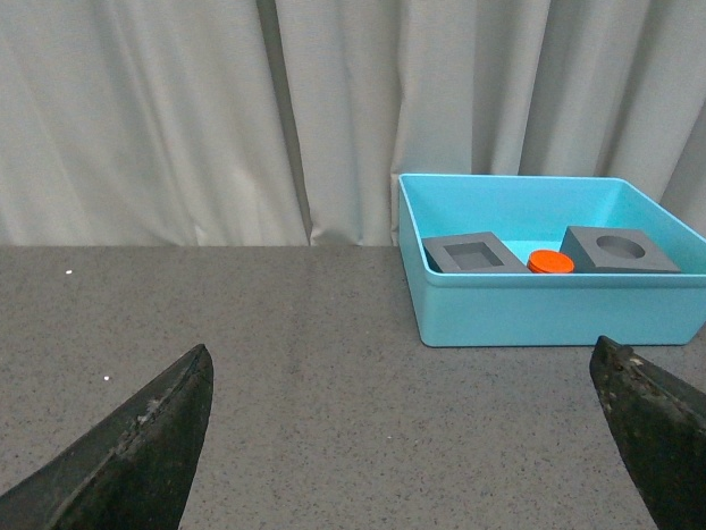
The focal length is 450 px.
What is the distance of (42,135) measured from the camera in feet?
1.818

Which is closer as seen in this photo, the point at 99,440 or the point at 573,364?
the point at 99,440

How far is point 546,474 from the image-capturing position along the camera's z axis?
0.360m

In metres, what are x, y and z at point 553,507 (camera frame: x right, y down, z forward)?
(0.152, 0.184, 0.337)

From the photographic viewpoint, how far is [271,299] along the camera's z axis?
55.0 centimetres

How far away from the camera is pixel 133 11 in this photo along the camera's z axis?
19.36 inches

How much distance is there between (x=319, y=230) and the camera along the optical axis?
2.071 feet

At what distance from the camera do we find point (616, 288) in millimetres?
435

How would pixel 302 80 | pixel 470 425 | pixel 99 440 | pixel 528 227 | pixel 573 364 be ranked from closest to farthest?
pixel 99 440
pixel 470 425
pixel 573 364
pixel 302 80
pixel 528 227

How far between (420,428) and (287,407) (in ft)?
0.398

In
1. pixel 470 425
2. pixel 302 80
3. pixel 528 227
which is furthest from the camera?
pixel 528 227

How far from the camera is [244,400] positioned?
42.0 centimetres

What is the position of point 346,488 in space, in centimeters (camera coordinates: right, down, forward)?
(-0.5, 17.5, 35.0)

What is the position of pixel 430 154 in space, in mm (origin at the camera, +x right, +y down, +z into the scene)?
(103, -145, 600)

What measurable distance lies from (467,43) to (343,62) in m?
0.142

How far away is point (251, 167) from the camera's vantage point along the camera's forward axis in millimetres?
592

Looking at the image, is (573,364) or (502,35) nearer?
(573,364)

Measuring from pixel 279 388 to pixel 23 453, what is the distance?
21.5 centimetres

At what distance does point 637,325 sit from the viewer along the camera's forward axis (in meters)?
0.466

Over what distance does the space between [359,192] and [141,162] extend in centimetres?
28.8

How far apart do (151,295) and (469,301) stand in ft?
1.233

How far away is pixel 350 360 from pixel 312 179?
242mm

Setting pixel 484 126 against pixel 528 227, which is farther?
pixel 528 227
